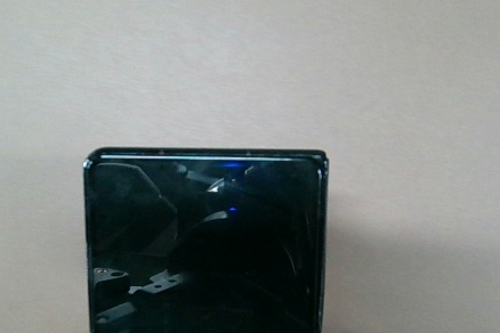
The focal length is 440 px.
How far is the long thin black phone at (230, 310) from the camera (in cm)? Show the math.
Physical size ≈ 7.1 cm
Endpoints: (90, 310), (321, 310)
Apparent size = 321 - 90 = 231 px
Depth = focal length * physical size / apparent size = 440 * 7.1 / 231 = 13.5 cm
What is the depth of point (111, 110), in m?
0.218
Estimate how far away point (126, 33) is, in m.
0.214
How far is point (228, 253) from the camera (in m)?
0.131
